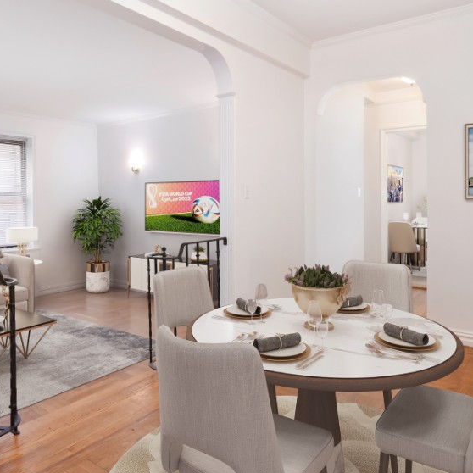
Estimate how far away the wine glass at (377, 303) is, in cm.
203.3
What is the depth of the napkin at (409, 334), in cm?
168.3
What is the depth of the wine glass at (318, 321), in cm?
170.0
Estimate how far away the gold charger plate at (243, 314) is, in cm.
210.4
